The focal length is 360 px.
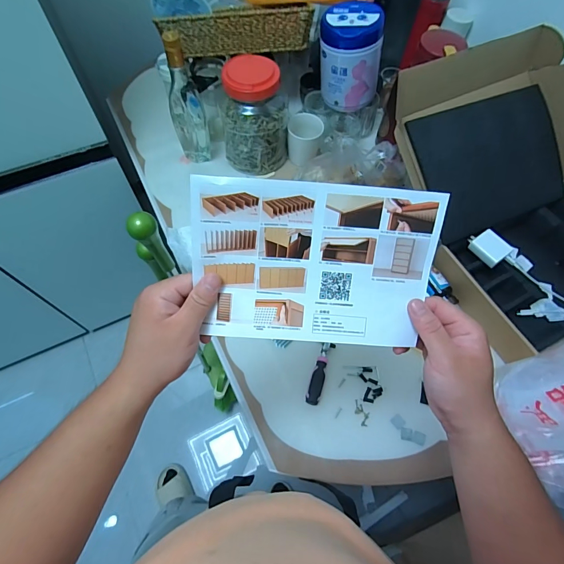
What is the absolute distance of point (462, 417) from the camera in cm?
29.6

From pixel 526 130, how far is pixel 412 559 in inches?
44.34

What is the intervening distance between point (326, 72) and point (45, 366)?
1393mm

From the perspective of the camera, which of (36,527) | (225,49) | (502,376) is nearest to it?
(36,527)

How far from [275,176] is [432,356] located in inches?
26.46

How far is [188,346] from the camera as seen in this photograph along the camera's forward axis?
0.966 ft

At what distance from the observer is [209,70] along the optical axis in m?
0.788

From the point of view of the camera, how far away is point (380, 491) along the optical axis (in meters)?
1.200

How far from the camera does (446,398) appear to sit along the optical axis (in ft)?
0.974

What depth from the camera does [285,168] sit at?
881 mm

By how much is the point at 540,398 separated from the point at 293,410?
40.4 centimetres

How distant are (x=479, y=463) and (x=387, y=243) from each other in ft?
0.648

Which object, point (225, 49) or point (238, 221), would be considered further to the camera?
point (225, 49)

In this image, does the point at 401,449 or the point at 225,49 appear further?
the point at 225,49

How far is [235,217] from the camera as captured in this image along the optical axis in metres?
0.292

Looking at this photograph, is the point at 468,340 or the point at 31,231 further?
the point at 31,231

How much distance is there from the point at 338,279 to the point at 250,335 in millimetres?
94

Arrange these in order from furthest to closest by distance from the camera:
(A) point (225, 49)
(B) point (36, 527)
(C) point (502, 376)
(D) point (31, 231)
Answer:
(D) point (31, 231) → (A) point (225, 49) → (C) point (502, 376) → (B) point (36, 527)

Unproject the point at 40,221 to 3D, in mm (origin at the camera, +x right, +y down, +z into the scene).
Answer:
(-688, -174, 1018)

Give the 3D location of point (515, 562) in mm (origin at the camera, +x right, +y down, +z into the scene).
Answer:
(181, 217, 277)

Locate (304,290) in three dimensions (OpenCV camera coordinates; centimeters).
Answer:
(2.0, 0.8, 32.1)

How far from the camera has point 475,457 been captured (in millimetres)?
298

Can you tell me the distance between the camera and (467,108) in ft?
2.277
